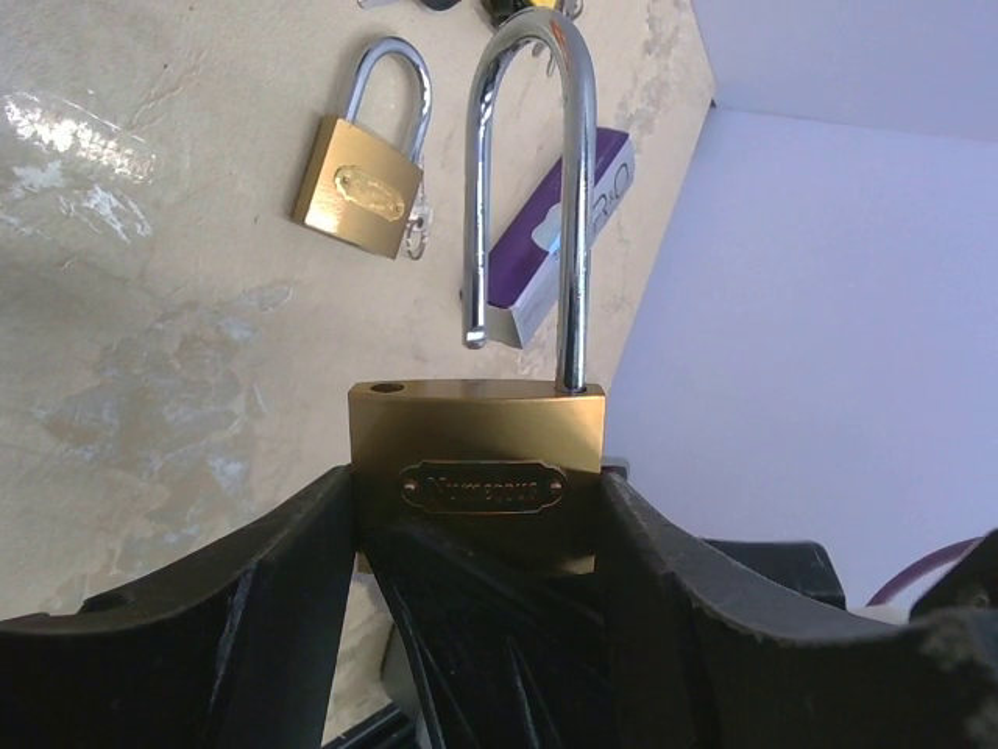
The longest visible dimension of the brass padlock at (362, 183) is 9.9 cm.
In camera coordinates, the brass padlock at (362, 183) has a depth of 28.8 cm.
